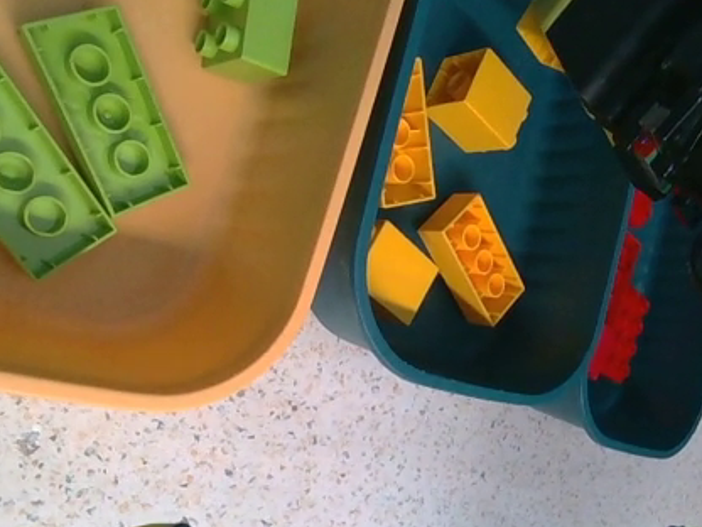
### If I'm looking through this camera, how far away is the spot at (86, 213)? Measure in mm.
Around 235 mm

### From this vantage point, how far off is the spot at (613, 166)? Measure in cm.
Around 34.8 cm

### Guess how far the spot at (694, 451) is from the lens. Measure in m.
Around 0.569 m

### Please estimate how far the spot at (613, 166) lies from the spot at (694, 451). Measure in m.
Around 0.363 m

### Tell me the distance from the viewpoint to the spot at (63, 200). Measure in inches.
Around 9.1 in

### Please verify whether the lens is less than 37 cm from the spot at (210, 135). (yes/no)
Yes

